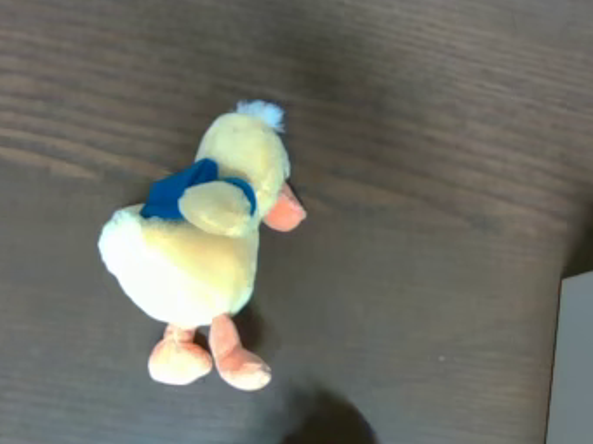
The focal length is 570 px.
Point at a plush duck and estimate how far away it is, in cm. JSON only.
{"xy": [179, 241], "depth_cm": 26.2}
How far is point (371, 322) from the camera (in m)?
0.337
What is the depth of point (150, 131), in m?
0.327
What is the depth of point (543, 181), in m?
0.367
